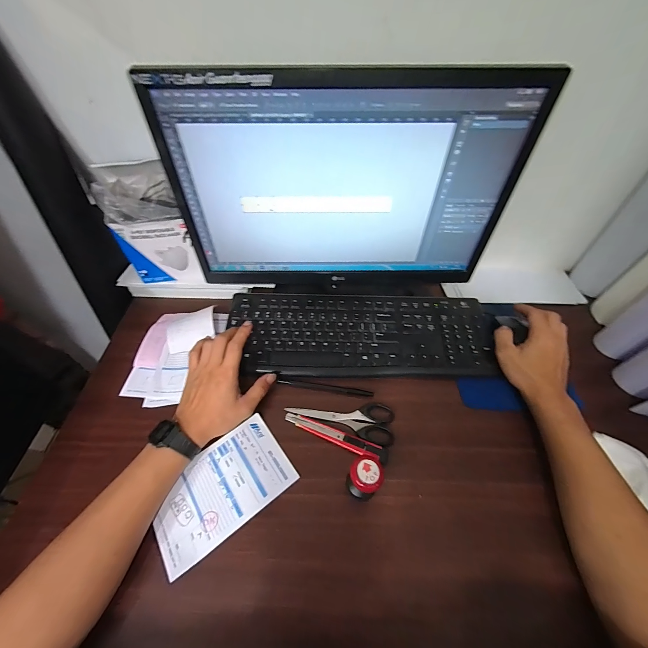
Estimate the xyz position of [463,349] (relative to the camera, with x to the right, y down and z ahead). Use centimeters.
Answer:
(22.2, 4.1, 46.6)

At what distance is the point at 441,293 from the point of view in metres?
0.580

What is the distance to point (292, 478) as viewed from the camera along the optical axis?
0.368 meters

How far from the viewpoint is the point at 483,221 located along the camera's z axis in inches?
16.13

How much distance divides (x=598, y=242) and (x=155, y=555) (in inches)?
32.44

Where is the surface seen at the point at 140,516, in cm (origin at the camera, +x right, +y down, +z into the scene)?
(-20.0, 20.9, 31.0)

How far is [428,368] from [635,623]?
29.5 cm

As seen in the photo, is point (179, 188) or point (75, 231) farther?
point (75, 231)

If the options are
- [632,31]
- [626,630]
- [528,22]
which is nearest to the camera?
[626,630]

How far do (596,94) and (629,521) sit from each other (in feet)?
1.930

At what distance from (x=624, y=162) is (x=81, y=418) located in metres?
0.911

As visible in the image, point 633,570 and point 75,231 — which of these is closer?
point 633,570

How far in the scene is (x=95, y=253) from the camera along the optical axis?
0.497 metres

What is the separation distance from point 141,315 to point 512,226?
0.749 metres

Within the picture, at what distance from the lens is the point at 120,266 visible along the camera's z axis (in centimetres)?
53.5

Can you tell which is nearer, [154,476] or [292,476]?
[154,476]

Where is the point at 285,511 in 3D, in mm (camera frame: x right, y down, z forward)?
(-47, 226, 348)

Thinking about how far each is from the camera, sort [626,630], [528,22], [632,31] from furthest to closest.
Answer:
[528,22]
[632,31]
[626,630]

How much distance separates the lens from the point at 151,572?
304 mm

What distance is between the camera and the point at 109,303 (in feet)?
1.808

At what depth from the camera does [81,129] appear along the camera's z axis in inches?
15.87

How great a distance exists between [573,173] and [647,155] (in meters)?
0.086

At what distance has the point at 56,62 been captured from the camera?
1.174 feet
